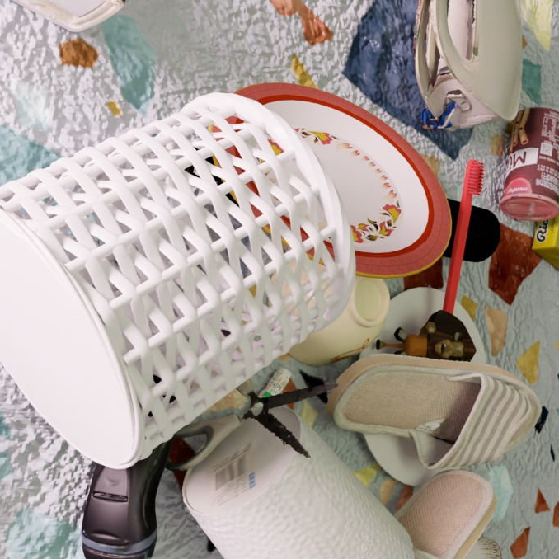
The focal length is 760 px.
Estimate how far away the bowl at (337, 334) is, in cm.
69.2
